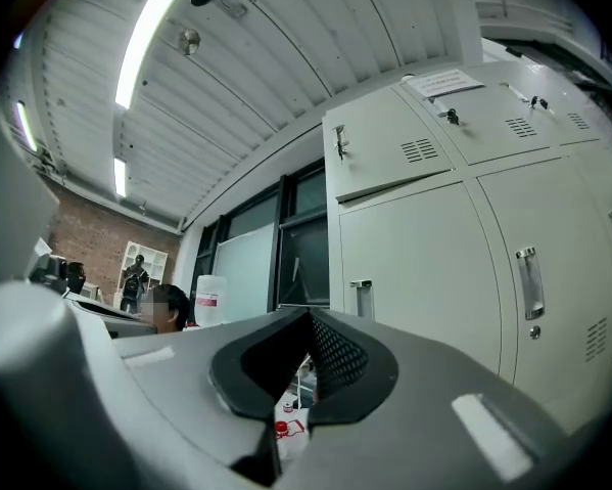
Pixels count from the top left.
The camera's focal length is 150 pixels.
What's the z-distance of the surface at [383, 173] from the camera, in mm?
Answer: The camera is 286 millimeters from the surface at [383, 173].
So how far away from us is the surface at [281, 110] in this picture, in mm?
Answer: Close to 1287 millimeters.
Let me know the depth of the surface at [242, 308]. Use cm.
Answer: I'd say 171.9 centimeters.
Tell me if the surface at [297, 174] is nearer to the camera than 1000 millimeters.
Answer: no
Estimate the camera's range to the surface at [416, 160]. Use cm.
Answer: Somewhere near 25.1 centimeters.
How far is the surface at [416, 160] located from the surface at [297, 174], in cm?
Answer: It comes to 166.4 centimeters.
